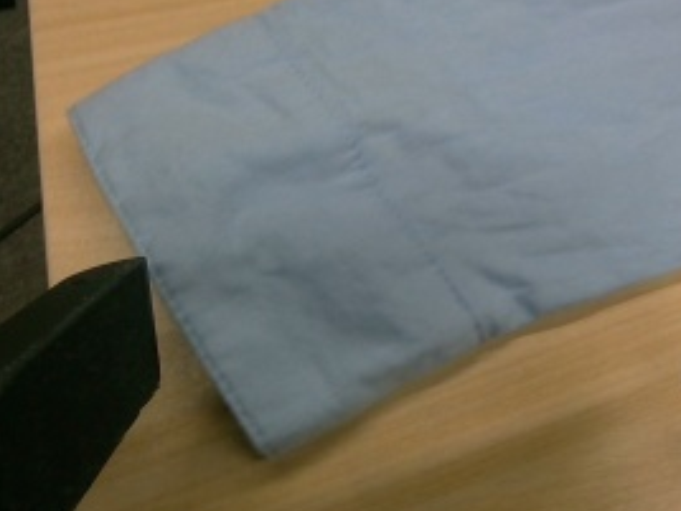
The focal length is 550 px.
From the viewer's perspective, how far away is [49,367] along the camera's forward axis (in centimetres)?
6.5

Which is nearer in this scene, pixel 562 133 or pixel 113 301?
pixel 113 301

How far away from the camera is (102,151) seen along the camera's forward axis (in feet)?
0.444

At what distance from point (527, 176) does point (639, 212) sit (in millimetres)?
28

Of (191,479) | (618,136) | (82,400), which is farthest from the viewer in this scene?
(618,136)

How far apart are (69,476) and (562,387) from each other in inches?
3.66

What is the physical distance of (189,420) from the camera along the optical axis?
11.6cm

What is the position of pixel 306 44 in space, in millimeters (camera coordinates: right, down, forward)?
(-9, -56, 145)

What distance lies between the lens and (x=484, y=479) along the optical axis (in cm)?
10.9

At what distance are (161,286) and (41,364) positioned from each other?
0.061 meters

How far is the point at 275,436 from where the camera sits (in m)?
0.112

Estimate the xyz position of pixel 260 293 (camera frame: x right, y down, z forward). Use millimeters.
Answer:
(-18, 8, 126)

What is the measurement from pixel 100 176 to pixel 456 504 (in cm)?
10.7

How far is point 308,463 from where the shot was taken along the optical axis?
11.2 cm

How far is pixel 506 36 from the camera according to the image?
0.506 feet

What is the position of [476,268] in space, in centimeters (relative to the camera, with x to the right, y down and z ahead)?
(3.1, 0.3, 12.5)

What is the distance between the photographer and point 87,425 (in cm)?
7.1

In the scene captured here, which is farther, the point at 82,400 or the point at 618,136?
the point at 618,136

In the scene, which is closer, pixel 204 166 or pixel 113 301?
pixel 113 301

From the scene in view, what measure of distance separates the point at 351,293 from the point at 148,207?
51 millimetres

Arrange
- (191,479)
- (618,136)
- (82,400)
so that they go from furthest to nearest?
1. (618,136)
2. (191,479)
3. (82,400)

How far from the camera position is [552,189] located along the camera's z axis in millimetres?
134

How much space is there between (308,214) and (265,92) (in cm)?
3.5
